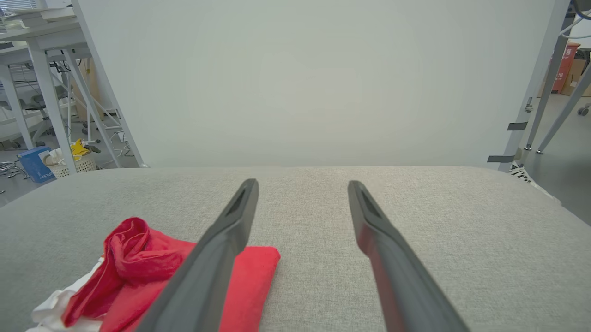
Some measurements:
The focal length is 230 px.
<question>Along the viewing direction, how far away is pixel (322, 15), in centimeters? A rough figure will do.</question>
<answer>approximately 52 centimeters</answer>
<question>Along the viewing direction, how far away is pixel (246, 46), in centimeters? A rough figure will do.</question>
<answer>approximately 59 centimeters</answer>
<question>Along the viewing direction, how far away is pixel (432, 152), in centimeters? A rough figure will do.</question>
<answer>approximately 63 centimeters</answer>
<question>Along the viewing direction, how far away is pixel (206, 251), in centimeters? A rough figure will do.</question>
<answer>approximately 7 centimeters</answer>
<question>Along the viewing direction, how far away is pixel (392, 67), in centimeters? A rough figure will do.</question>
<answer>approximately 55 centimeters</answer>
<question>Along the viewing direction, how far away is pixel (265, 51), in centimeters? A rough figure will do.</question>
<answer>approximately 59 centimeters</answer>
